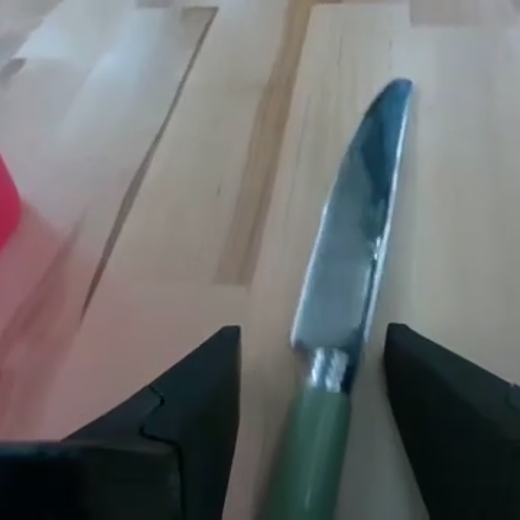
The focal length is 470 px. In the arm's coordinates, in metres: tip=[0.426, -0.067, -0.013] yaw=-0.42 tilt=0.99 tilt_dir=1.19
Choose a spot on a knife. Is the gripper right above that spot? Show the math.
Knife: at (353, 260)
Where the gripper would land: (316, 345)
Offset right in the picture ≈ 0.011 m
Offset up in the picture ≈ 0.018 m
Picture right, in the arm's axes = (cos(yaw), sin(yaw)) = (cos(-0.42), sin(-0.42)) = (0.913, -0.408)
Picture up, in the arm's axes = (-sin(yaw), cos(yaw)) = (0.408, 0.913)
Move = offset right × picture right + offset up × picture up = 0.011 × (0.913, -0.408) + 0.018 × (0.408, 0.913) = (0.017, 0.012) m
Target = tip + move = (0.426, -0.067) + (0.017, 0.012) = (0.443, -0.055) m
Distance to move = √(0.017² + 0.012²) = 0.021 m
Lined up (within 0.02 m)? 0.021 ≥ 0.02, so no
